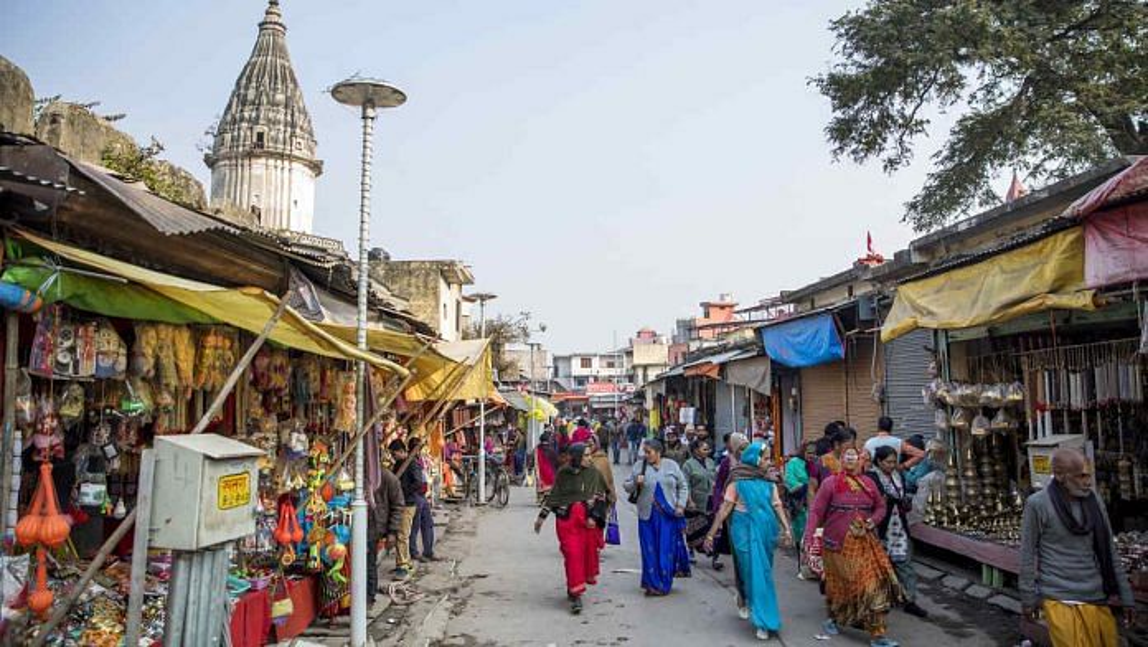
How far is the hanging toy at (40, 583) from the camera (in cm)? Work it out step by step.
Opposite edges: (46, 550), (34, 614)
Real span ≈ 32.7 cm
Span in pixels = √((46 - 34)² + (614 - 550)²) = 65 px
Focal length ≈ 810 px
Distance = focal length × real span / span in pixels = 810 × 32.7 / 65 = 407.5 cm
